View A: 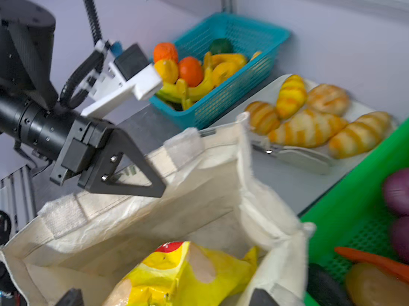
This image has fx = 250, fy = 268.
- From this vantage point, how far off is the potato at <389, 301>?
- 33.2 cm from the camera.
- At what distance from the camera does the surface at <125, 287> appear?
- Estimated at 21.6 cm.
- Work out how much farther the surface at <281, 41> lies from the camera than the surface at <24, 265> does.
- 39.2 cm.
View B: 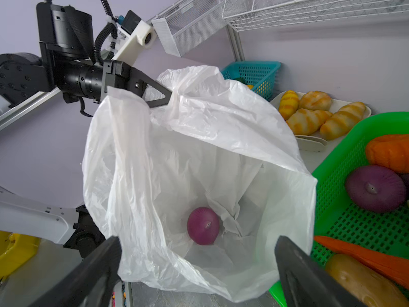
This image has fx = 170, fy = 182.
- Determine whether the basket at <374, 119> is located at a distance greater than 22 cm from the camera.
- Yes
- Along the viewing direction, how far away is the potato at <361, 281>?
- 24.3 cm from the camera.
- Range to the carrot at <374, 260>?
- About 26.0 cm.
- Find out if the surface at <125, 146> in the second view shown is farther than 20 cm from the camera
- No
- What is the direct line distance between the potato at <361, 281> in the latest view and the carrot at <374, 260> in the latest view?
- approx 4.1 cm
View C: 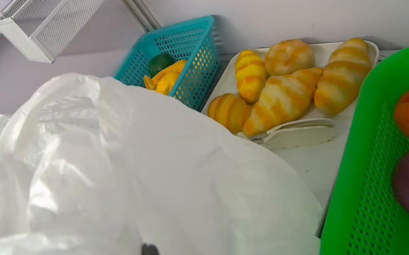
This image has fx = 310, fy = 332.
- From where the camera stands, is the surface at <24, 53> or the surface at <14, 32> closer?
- Closer: the surface at <14, 32>
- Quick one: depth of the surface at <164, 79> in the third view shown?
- That's 61.8 cm.
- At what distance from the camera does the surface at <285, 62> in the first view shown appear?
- Looks like 70.9 cm.
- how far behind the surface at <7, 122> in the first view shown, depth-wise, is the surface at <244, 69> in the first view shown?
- It's 34.5 cm farther away.
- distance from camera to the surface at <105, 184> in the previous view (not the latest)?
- It's about 16.9 cm away.
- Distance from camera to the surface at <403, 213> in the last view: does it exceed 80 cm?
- No
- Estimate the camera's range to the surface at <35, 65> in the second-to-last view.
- Its depth is about 23.2 cm.
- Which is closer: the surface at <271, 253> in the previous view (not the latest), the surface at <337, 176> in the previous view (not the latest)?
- That's the surface at <271, 253> in the previous view (not the latest).
